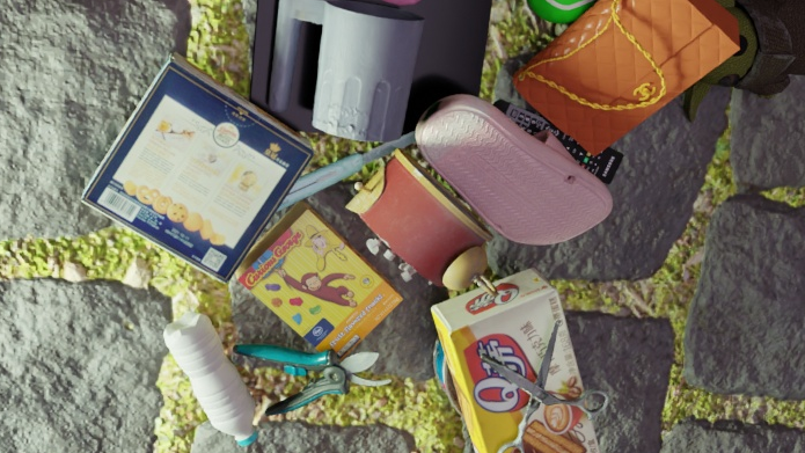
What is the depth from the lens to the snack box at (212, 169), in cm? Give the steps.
Opposite edges: (246, 99), (152, 242)
Physical span across the line of sight ≈ 14.6 cm
Apparent span = √((246 − 152)² + (242 − 99)²) = 171 px
Focal length ≈ 1060 px
Distance = focal length × physical span ÷ apparent span = 1060 × 14.6 ÷ 171 = 90.5 cm
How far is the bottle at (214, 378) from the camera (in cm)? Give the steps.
Opposite edges: (180, 317), (250, 443)
Physical span across the line of sight ≈ 13.2 cm
Apparent span = √((250 − 180)² + (443 − 317)²) = 144 px
Distance = focal length × physical span ÷ apparent span = 1060 × 13.2 ÷ 144 = 97.2 cm
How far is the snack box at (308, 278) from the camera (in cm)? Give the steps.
Opposite edges: (263, 235), (367, 336)
Physical span across the line of sight ≈ 13.3 cm
Apparent span = √((367 − 263)² + (336 − 235)²) = 145 px
Distance = focal length × physical span ÷ apparent span = 1060 × 13.3 ÷ 145 = 97.2 cm
